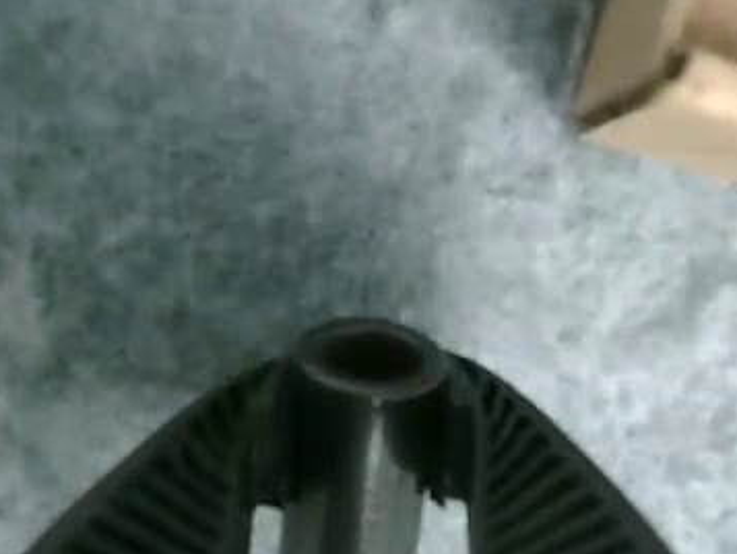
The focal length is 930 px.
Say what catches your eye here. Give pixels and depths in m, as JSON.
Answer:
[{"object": "cardboard box", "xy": [700, 96], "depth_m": 0.078}, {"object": "black sleeve", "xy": [351, 509], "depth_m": 0.107}]

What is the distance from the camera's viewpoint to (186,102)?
13.1 cm

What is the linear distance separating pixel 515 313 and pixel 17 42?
0.080 m

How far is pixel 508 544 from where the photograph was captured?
0.297 feet

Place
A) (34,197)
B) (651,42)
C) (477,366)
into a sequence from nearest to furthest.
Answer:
(651,42)
(477,366)
(34,197)

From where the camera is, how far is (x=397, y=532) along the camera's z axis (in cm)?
11.0

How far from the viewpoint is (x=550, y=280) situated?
0.129 m

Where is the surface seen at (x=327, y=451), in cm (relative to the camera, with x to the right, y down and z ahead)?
(-0.4, 1.9, 10.5)

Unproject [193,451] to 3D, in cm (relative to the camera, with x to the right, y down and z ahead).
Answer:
(-1.8, 1.8, 10.0)

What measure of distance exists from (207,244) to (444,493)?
49 millimetres

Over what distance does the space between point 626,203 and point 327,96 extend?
0.146ft

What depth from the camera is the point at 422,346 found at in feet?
0.364

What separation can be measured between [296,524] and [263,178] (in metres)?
0.047

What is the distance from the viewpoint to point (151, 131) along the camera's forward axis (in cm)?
13.2

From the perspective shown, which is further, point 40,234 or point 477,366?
point 40,234

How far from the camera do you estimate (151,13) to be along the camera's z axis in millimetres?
130

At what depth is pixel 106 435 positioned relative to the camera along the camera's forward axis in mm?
138

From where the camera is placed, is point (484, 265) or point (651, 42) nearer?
point (651, 42)
